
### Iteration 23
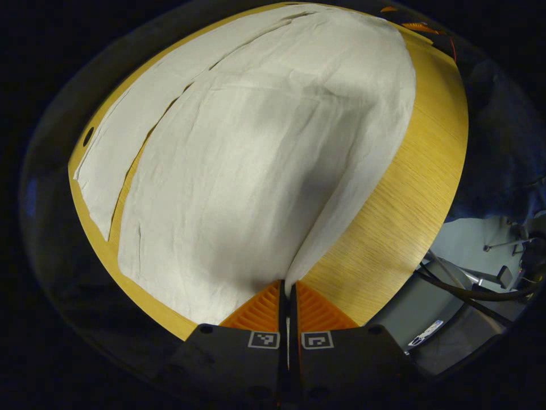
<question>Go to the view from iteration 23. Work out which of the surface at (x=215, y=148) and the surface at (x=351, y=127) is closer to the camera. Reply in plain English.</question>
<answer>The surface at (x=351, y=127) sits closer.</answer>
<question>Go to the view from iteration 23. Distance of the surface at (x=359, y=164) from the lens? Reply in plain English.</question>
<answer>It's about 13 centimeters away.</answer>

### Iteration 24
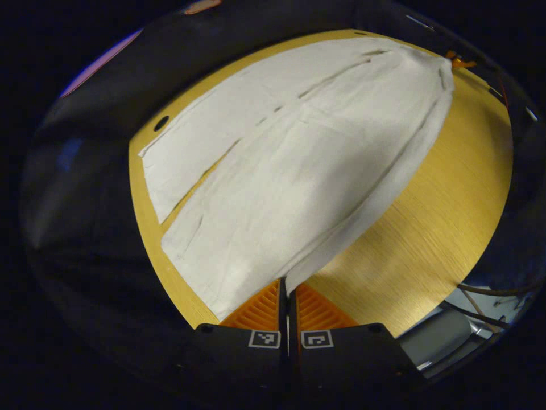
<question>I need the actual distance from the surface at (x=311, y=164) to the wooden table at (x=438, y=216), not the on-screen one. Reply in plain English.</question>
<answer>I'd say 15 centimeters.</answer>
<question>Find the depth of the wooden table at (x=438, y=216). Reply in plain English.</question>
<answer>The wooden table at (x=438, y=216) sits about 13 centimeters away.</answer>
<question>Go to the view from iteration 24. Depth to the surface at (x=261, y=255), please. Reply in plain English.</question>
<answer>I'd estimate 17 centimeters.</answer>
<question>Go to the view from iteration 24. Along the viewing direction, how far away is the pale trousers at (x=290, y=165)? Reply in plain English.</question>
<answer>19 centimeters from the camera.</answer>
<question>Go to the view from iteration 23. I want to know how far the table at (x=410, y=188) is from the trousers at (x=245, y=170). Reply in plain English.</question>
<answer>Roughly 14 centimeters.</answer>
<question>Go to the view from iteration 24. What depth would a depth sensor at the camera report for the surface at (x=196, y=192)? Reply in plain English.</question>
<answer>23 centimeters.</answer>
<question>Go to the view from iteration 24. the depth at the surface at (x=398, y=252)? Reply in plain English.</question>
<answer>Close to 13 centimeters.</answer>
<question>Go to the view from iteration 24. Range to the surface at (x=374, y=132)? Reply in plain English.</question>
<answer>Maybe 17 centimeters.</answer>
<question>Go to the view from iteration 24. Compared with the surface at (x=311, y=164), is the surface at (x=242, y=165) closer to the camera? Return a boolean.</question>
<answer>False</answer>
